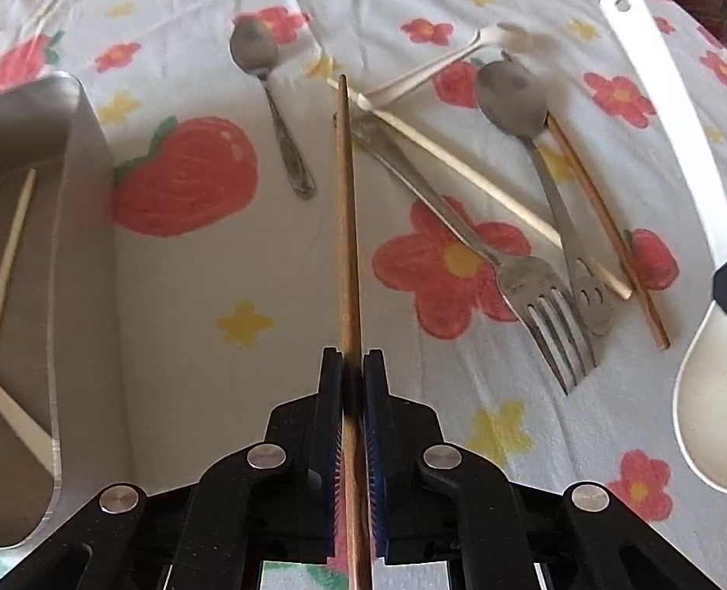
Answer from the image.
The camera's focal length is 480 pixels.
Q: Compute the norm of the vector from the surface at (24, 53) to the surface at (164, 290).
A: Around 285 mm
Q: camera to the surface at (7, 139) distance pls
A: Around 192 mm
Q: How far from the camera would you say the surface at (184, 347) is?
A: Around 176 mm
